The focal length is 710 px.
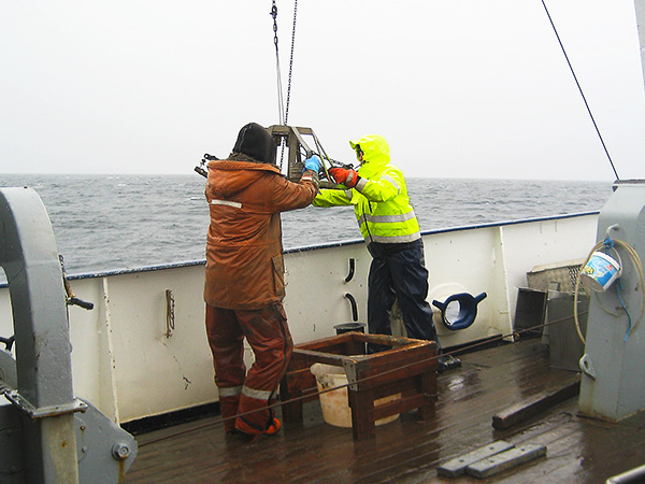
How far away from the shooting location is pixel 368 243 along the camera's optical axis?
16.3ft

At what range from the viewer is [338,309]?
5182mm

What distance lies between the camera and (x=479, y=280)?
19.6 ft

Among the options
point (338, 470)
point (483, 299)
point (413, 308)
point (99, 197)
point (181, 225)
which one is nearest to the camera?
point (338, 470)

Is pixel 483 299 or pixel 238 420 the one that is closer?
pixel 238 420

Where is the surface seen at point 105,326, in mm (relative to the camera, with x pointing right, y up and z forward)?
(-1263, -492, 4117)

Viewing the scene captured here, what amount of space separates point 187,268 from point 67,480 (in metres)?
2.60

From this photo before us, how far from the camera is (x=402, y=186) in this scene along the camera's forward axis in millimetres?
4877

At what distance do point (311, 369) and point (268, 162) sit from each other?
126cm

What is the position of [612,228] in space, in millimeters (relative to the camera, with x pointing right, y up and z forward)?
(1520, 71, 3751)

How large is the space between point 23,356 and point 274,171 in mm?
2136

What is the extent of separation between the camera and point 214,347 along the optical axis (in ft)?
13.3

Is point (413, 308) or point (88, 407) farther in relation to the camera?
point (413, 308)

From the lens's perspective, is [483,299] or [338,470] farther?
[483,299]

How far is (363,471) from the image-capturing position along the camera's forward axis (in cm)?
339

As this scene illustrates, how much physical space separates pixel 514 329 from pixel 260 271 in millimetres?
2850

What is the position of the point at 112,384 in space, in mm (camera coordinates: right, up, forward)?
(-1217, -824, 4090)

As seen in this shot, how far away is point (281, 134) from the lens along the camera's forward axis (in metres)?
4.65

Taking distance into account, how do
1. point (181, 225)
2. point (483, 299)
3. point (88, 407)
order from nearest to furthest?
1. point (88, 407)
2. point (483, 299)
3. point (181, 225)

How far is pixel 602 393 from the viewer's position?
151 inches

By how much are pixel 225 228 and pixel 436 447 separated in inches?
63.2

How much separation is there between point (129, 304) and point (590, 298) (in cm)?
263

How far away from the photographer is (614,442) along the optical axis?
3.53m
